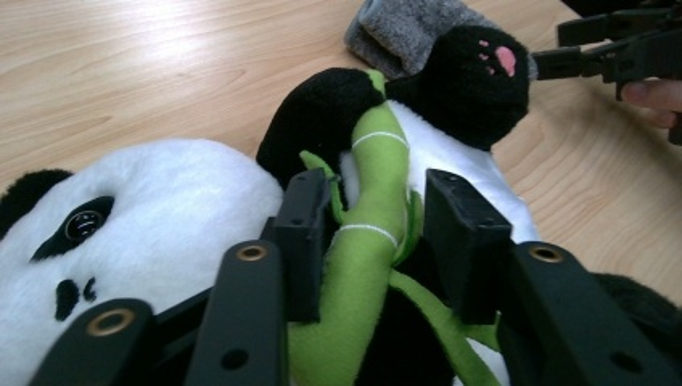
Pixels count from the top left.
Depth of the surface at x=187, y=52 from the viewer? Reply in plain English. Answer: It's about 26.4 centimeters away.
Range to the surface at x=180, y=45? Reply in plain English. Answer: 26.6 centimeters.
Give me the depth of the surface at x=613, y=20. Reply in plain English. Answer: The surface at x=613, y=20 sits about 30.7 centimeters away.
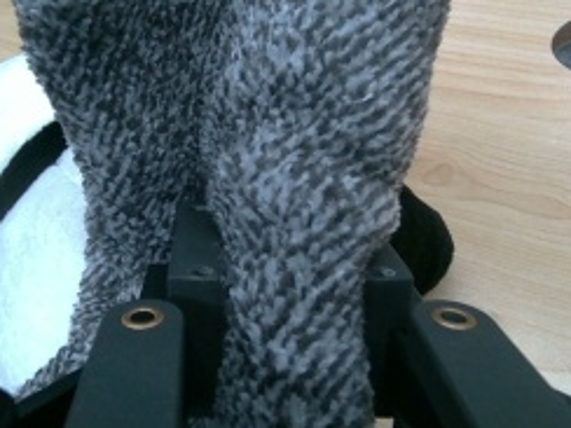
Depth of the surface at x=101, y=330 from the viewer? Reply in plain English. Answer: It's about 6.7 centimeters away.
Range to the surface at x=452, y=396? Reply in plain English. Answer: 6.1 centimeters.
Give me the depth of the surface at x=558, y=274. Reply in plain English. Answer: The surface at x=558, y=274 sits about 21.5 centimeters away.
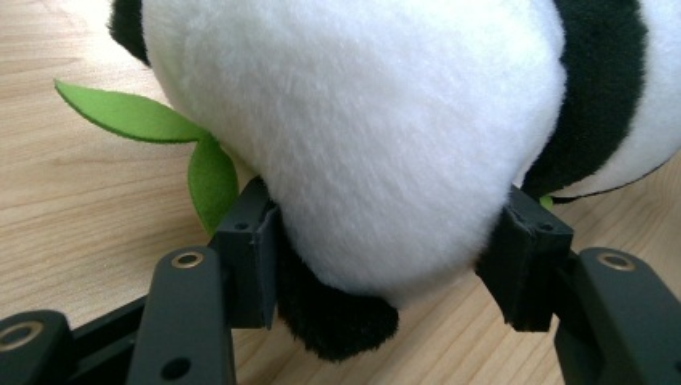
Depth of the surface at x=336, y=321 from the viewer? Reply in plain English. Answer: It's about 8.1 centimeters away.
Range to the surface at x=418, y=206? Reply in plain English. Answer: 7.4 centimeters.
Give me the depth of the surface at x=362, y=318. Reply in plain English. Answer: The surface at x=362, y=318 sits about 8.2 centimeters away.
